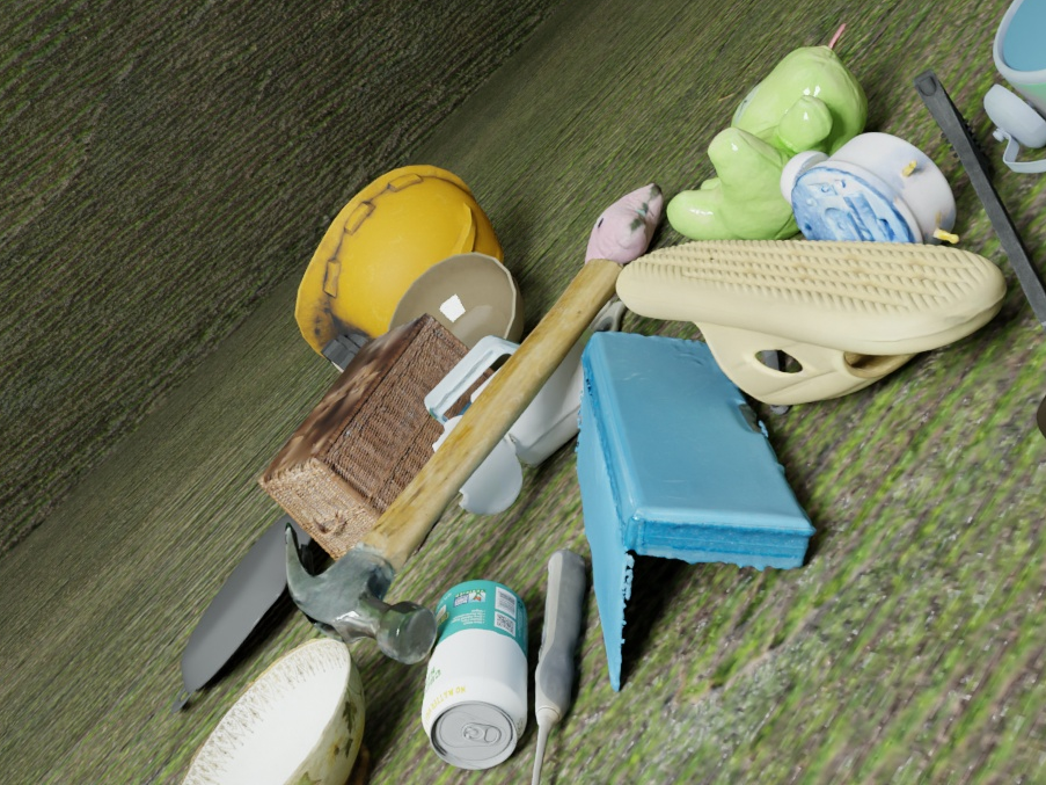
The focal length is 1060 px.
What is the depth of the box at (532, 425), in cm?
76.1
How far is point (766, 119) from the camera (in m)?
0.760
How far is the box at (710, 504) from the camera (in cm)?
61.2
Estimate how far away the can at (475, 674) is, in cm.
58.3
